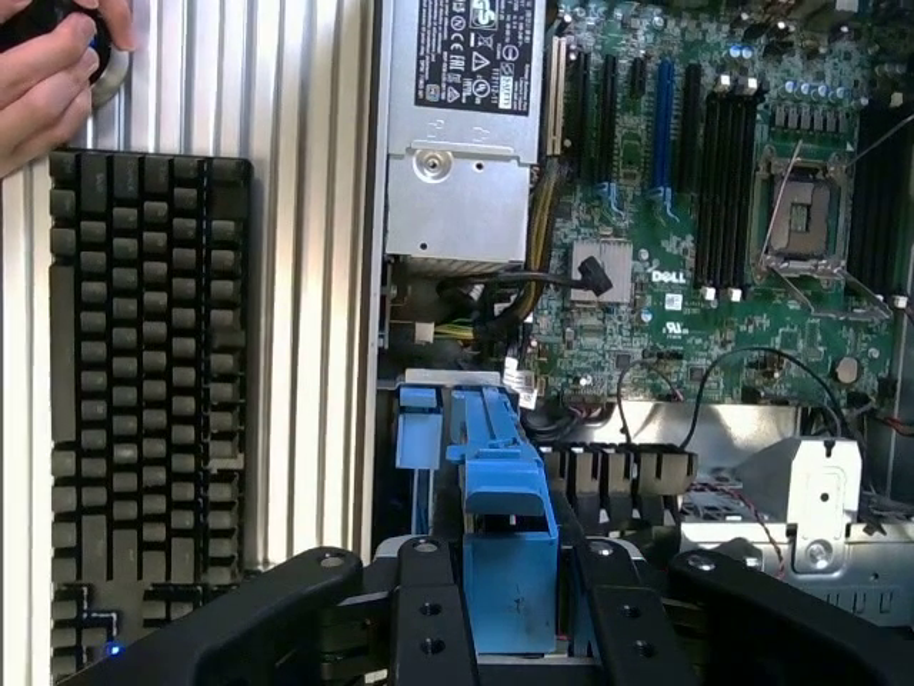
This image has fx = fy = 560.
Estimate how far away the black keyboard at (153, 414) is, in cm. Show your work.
Real size ≈ 12.1 cm
Endpoints: (52, 414), (244, 414)
Size in pixels = 244 - 52 = 192 px
Distance = focal length × real size / size in pixels = 560 × 12.1 / 192 = 35.3 cm
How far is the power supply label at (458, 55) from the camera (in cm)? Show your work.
Real size ≈ 5.0 cm
Endpoints: (417, 55), (532, 57)
Size in pixels = √((532 - 417)² + (57 - 55)²) = 115 px
Distance = focal length × real size / size in pixels = 560 × 5.0 / 115 = 24.3 cm
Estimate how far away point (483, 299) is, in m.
0.40
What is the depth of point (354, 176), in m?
0.41
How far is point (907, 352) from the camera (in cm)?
43.5
